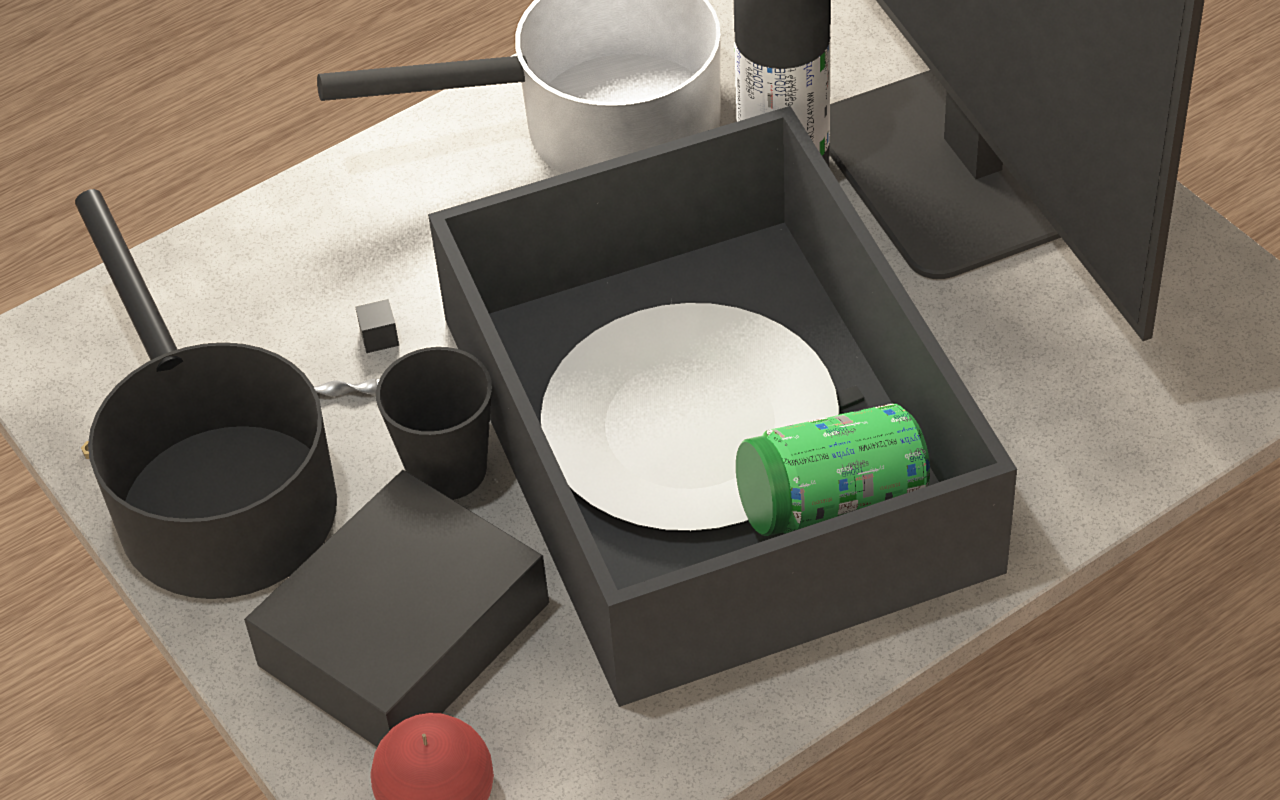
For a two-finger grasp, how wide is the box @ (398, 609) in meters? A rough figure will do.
approx. 0.2 meters
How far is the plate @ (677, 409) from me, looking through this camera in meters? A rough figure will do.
approx. 1.9 meters
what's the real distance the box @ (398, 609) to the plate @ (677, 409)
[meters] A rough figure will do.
approx. 0.3 meters
